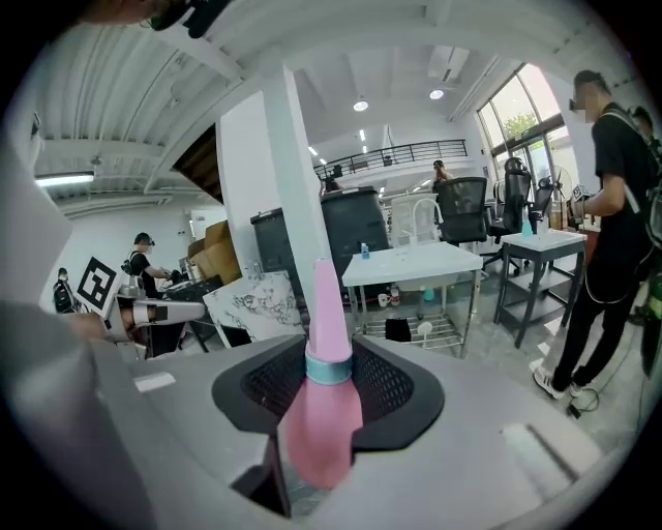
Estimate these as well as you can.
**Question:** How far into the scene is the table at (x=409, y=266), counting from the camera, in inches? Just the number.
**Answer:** 28.8

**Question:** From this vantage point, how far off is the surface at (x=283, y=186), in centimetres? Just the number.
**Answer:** 98.5

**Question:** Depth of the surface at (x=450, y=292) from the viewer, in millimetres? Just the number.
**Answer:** 1110

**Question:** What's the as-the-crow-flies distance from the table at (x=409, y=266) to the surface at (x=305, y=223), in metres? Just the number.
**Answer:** 0.685

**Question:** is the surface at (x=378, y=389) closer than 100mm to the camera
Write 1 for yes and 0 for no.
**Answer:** 1

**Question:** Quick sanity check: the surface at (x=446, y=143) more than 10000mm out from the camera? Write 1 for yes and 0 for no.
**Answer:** 0

